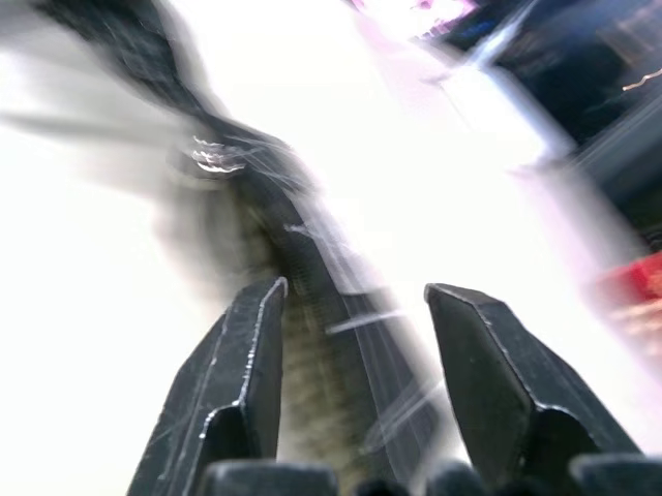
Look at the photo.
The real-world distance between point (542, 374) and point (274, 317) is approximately 4.8 cm.
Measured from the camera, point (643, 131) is 85.7 cm away.
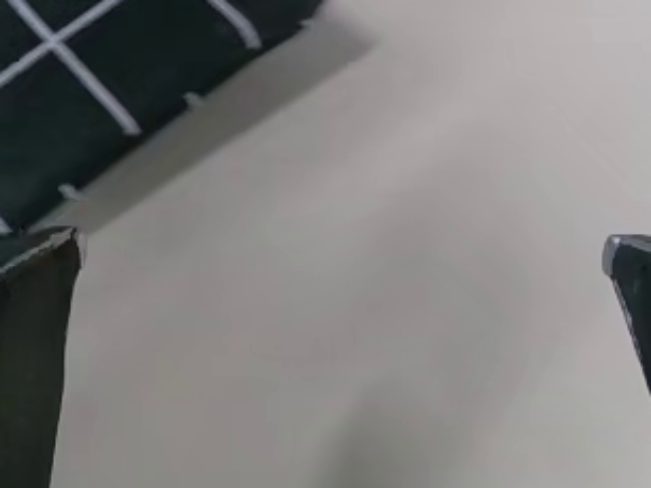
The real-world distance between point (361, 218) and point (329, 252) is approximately 1.1 cm.
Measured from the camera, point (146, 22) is 20.3 cm away.
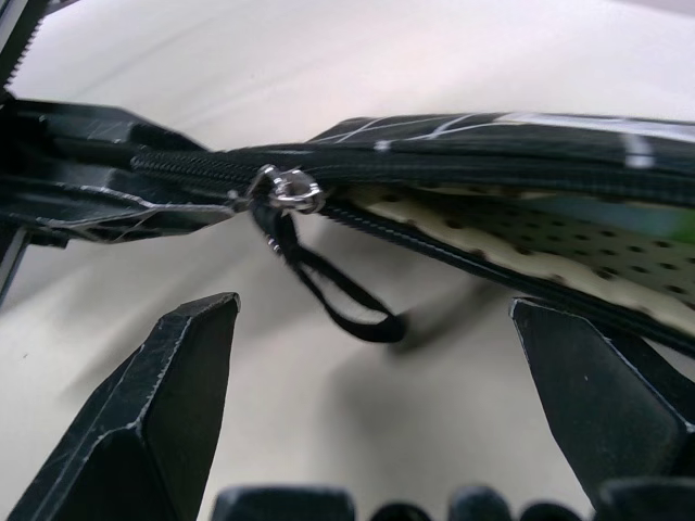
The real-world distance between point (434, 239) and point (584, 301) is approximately 3.0 cm.
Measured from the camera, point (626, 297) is 7.2 cm away.
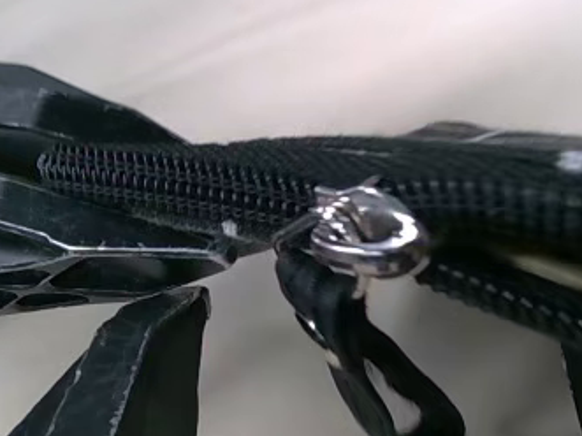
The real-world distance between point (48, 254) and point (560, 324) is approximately 7.3 cm.
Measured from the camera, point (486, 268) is 6.6 cm away.
